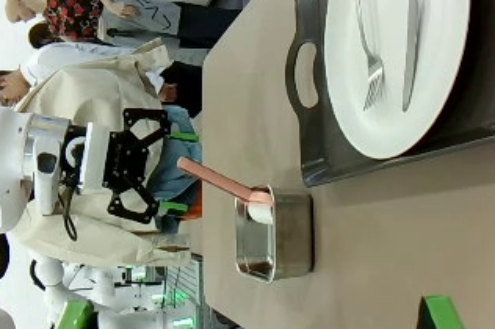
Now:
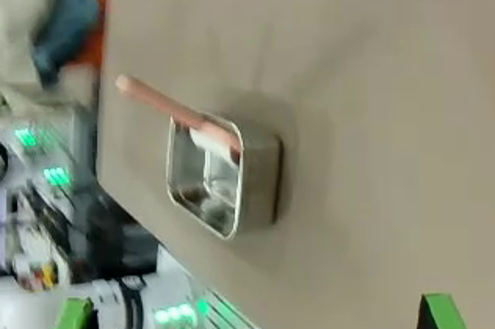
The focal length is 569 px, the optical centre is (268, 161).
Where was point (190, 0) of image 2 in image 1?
[251, 113]
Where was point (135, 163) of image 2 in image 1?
[226, 268]
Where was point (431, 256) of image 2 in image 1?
[409, 239]
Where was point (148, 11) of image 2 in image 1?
[226, 135]
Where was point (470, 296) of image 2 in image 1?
[438, 261]
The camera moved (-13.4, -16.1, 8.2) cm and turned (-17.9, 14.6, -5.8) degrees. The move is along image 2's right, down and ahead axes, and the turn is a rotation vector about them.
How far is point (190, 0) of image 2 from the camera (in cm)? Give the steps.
In image 1: (251, 113)
Lens distortion: too large to triangulate
Estimated depth ≈ 80.3 cm
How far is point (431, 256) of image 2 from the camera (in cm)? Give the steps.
In image 1: (409, 239)
Lens distortion: too large to triangulate
Estimated depth ≈ 44.2 cm
